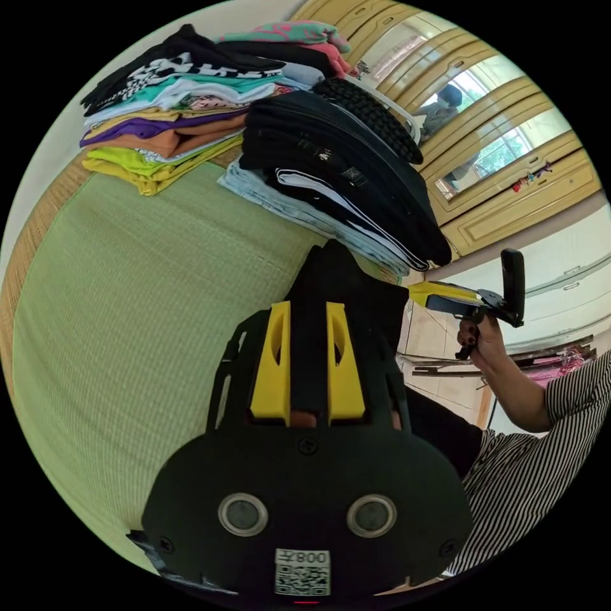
(1) How far off is the spot at pixel 221,207 from whoever took this picture?
Solution: Looks like 30.5 cm.
(2) The spot at pixel 212,310 vs the spot at pixel 289,235: is the first one farther from the camera?
Solution: No.
(3) the camera and the spot at pixel 303,165 less than 40 cm apart?
Solution: Yes.
(4) Estimate the true distance between the spot at pixel 289,235 and the spot at pixel 221,207.
Solution: Just about 15.6 cm.
(5) Taking depth into account, what's the distance between the spot at pixel 456,229 and the spot at pixel 187,366?
Solution: The distance is about 181.3 cm.
